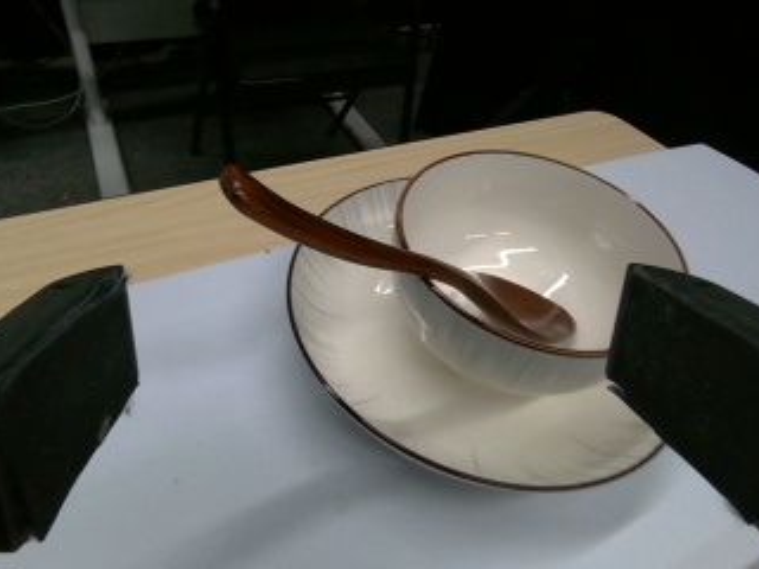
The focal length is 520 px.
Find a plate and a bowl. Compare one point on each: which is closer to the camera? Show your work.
Plate: at (560, 442), depth ≈ 21.5 cm
Bowl: at (511, 214), depth ≈ 24.6 cm
Compare the depths: 21.5 < 24.6
Answer: plate
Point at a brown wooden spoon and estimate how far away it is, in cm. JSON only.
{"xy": [546, 325], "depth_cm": 21.7}
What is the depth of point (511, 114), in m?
1.310
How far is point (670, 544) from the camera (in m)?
0.199
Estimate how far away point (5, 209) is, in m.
1.206
